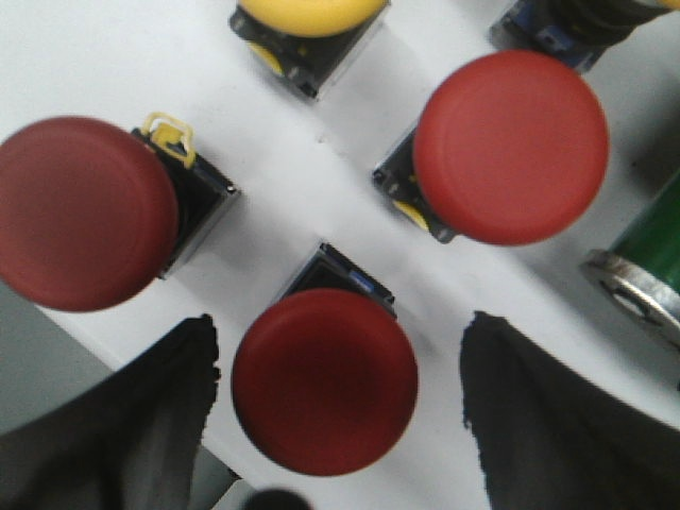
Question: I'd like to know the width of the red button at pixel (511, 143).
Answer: 3.8 centimetres

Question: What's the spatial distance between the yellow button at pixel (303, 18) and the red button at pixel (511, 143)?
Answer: 4.7 centimetres

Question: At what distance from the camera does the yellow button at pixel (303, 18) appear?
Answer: 10.0 centimetres

